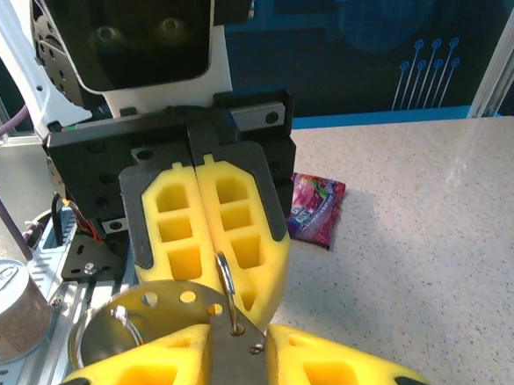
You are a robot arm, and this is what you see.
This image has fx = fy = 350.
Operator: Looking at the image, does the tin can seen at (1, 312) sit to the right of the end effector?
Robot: No.
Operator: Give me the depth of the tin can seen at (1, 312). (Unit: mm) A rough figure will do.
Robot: 288 mm.
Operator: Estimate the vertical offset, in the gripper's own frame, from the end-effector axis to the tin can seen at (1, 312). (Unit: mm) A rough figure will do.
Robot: 129 mm down.
